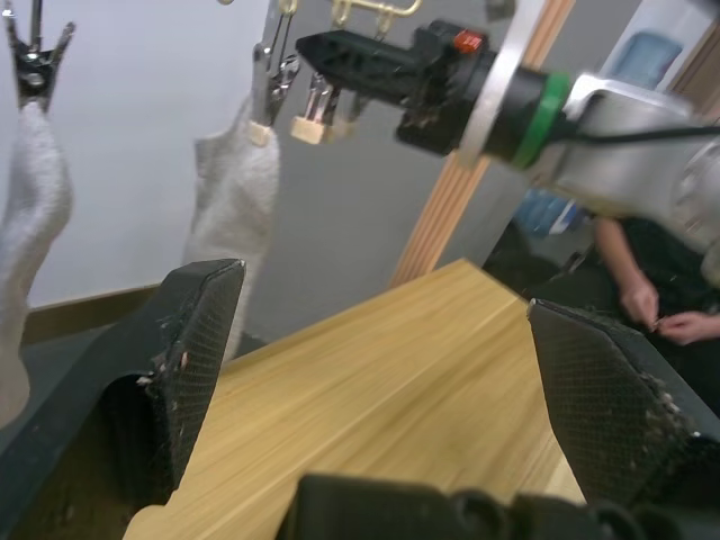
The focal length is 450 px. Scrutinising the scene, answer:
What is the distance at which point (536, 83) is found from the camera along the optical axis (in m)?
0.208

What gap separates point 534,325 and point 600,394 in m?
0.029

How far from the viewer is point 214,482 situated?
0.254 meters

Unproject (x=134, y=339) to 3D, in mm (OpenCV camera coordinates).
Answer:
(-32, 11, 64)

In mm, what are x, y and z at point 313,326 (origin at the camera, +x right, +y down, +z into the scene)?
(-35, 47, 354)

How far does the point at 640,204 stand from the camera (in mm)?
211

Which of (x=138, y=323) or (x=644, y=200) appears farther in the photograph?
(x=644, y=200)

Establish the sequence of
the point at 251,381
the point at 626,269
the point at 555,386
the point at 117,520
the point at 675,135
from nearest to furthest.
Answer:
the point at 117,520, the point at 555,386, the point at 675,135, the point at 251,381, the point at 626,269

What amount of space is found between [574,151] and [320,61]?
130 mm

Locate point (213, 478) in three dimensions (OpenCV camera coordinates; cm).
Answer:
(-8.3, 12.2, 25.5)

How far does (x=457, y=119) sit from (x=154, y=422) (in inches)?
7.68

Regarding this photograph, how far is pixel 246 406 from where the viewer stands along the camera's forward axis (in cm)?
28.7

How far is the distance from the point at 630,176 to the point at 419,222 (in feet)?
1.067

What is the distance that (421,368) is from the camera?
1.270ft

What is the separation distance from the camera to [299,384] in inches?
12.42

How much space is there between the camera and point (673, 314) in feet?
2.964

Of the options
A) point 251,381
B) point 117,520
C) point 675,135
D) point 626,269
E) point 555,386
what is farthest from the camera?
point 626,269

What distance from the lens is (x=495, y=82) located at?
20.6 cm

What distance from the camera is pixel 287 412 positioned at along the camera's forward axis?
298 mm

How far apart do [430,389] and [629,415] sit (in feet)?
1.037

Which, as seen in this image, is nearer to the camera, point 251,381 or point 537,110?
point 537,110

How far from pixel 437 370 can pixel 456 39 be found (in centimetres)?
27.6

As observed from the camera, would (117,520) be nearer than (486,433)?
Yes
